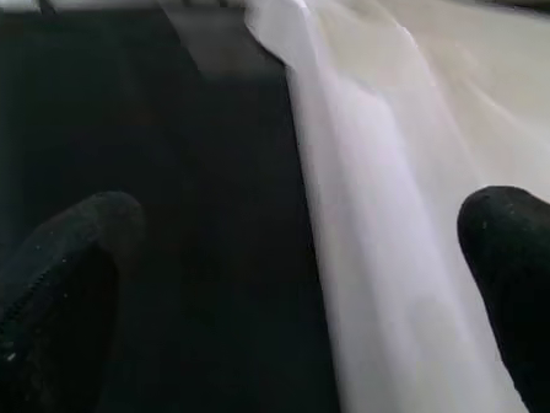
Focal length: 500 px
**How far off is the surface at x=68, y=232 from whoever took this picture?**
3.0 in.

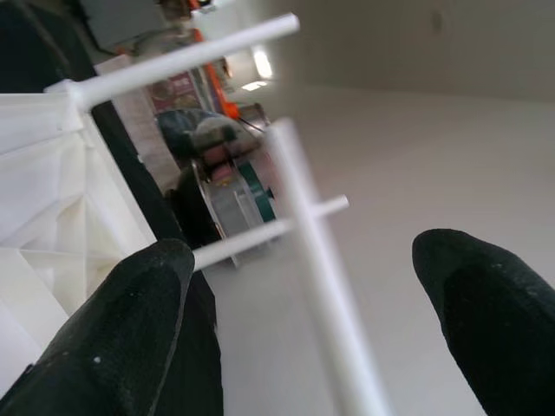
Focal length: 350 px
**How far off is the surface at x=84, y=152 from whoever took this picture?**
16.9 in.

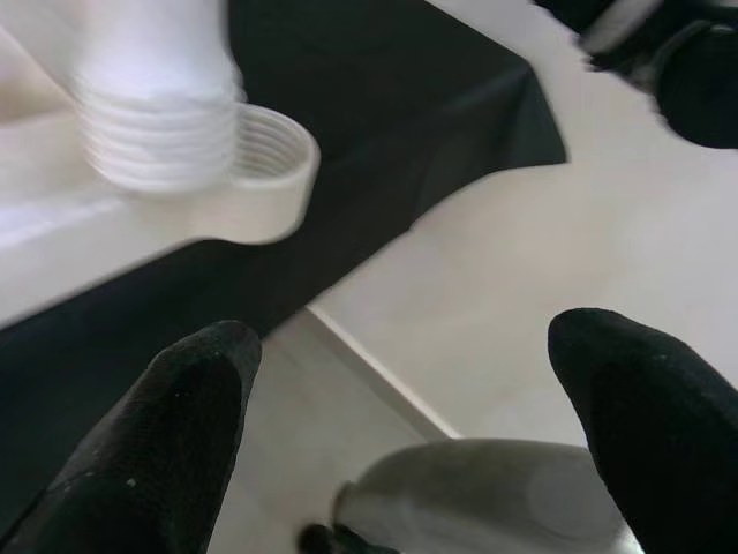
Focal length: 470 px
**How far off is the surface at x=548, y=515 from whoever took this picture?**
10.0 in.

